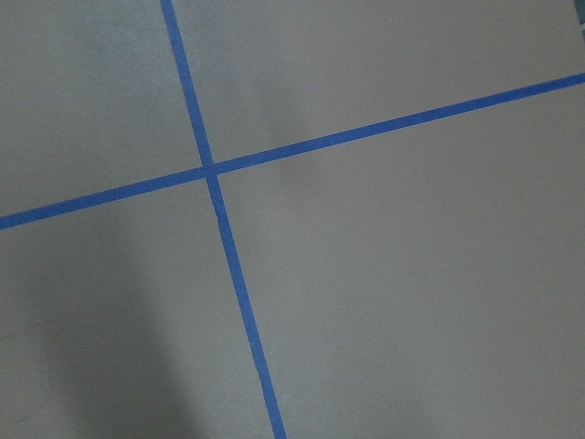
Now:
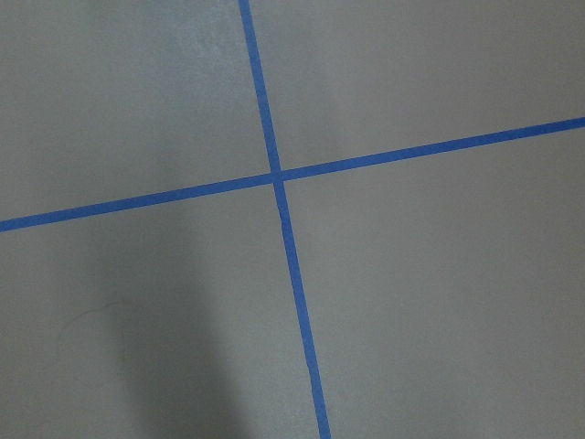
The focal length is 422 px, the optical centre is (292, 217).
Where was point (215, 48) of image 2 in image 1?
[130, 31]
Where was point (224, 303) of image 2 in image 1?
[162, 311]
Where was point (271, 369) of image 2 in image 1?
[219, 377]
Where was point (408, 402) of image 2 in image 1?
[364, 397]
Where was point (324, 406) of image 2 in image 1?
[277, 410]
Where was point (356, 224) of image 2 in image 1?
[299, 216]
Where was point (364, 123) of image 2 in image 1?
[300, 106]
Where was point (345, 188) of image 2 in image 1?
[284, 178]
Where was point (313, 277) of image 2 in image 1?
[257, 275]
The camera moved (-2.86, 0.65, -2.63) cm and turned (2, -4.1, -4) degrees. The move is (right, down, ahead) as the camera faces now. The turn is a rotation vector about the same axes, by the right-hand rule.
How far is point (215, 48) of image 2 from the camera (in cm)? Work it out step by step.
Same point in image 1: (130, 31)
Lens distortion: small
With the camera's turn undone = (130, 31) rotated by (-2, 4.1, 4) degrees = (178, 43)
Parallax in x = 178 - 215 = -37 px
Pixels from centre = 178 - 292 = -114 px
Depth = (focal length * move right - pixels from centre * move ahead) / parallax = (422 * (-2.86) - (-114) * (-2.63)) / (-37) = (-1206.92 - 299.82) / (-37) = -1506.74 / (-37) = 40.7 cm
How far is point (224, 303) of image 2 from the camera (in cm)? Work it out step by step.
Same point in image 1: (162, 311)
Lens distortion: small
With the camera's turn undone = (162, 311) rotated by (-2, 4.1, 4) degrees = (187, 316)
Parallax in x = 187 - 224 = -37 px
Pixels from centre = 187 - 292 = -105 px
Depth = (focal length * move right - pixels from centre * move ahead) / parallax = (422 * (-2.86) - (-105) * (-2.63)) / (-37) = (-1206.92 - 276.15) / (-37) = -1483.07 / (-37) = 40.1 cm
